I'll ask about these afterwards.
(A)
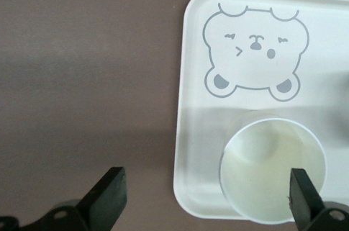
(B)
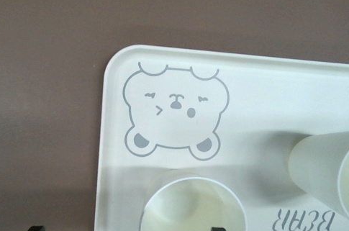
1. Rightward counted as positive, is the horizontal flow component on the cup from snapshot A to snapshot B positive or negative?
negative
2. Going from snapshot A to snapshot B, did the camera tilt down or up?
up
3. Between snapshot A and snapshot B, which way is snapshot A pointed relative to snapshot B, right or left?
left
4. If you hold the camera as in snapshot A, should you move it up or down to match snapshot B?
up
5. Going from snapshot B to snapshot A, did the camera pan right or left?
left
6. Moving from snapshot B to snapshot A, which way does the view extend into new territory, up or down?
down
